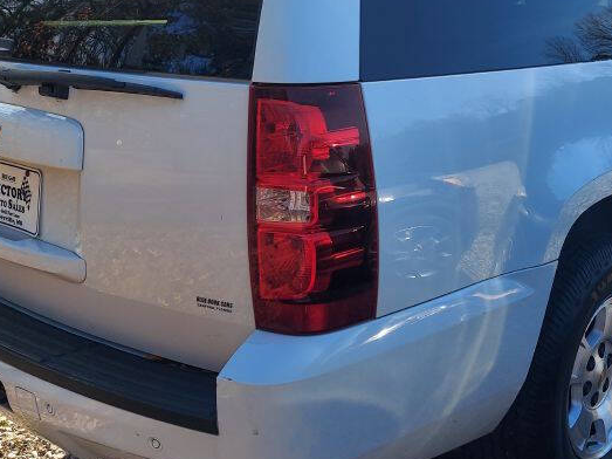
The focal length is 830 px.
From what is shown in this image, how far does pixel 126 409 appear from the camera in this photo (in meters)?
2.00

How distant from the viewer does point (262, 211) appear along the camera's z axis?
5.93 ft

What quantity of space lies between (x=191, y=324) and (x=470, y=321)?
676mm

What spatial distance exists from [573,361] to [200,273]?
1.17 m

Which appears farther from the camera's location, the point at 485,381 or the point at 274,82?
the point at 485,381

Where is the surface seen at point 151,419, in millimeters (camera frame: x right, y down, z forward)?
(-339, 422, 1962)

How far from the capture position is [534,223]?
217cm

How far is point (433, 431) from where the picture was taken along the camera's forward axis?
2105 millimetres

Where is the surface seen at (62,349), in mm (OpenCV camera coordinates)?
(-613, 300, 2245)

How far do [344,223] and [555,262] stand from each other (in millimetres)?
780

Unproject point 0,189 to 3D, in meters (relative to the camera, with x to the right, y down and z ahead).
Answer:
(-0.82, -0.12, 2.37)

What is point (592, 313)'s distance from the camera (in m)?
2.44

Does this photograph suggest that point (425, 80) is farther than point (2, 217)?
No

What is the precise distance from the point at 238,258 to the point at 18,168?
0.78m

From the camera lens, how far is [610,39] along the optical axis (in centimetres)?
253

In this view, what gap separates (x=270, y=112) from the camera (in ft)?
5.77

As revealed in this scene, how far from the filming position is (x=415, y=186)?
1888mm

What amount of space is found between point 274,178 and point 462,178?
0.49 metres

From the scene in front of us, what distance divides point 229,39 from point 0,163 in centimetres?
85

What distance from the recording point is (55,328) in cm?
236

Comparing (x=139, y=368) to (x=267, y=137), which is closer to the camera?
(x=267, y=137)
